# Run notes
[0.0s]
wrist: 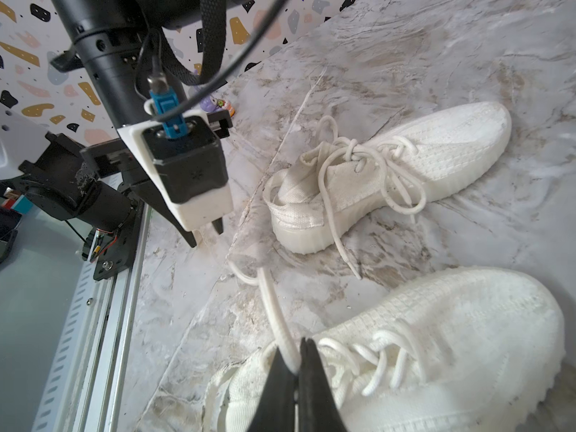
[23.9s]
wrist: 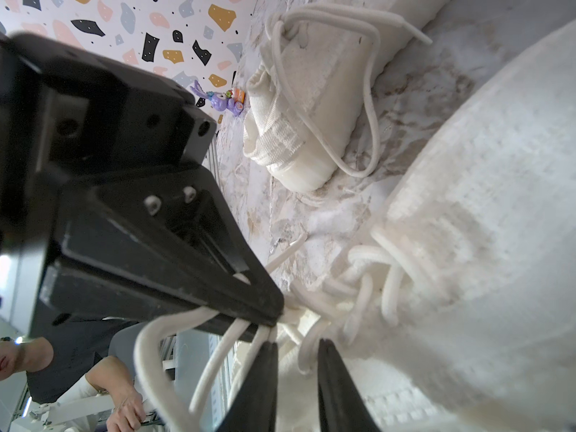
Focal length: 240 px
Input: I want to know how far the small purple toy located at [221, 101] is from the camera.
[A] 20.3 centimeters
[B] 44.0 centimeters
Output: [B] 44.0 centimeters
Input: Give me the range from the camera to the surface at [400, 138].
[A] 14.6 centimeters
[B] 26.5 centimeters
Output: [A] 14.6 centimeters
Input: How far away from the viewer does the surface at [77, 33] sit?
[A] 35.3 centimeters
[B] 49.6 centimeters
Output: [B] 49.6 centimeters
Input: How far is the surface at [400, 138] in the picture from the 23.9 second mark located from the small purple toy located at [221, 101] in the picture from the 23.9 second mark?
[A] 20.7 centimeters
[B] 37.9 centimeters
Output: [B] 37.9 centimeters
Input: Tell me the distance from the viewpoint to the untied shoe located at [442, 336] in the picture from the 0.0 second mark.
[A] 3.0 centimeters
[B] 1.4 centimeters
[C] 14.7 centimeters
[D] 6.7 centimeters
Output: [C] 14.7 centimeters
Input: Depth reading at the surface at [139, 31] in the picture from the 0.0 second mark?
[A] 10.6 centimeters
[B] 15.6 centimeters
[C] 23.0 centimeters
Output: [B] 15.6 centimeters
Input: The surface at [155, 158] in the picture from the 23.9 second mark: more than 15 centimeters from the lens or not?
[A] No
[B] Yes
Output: [A] No
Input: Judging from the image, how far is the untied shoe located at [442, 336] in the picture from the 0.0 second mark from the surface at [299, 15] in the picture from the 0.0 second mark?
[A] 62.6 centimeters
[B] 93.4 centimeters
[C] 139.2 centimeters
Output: [A] 62.6 centimeters
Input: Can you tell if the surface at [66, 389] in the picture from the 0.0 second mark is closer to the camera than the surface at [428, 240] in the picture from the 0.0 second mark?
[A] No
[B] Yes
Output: [A] No
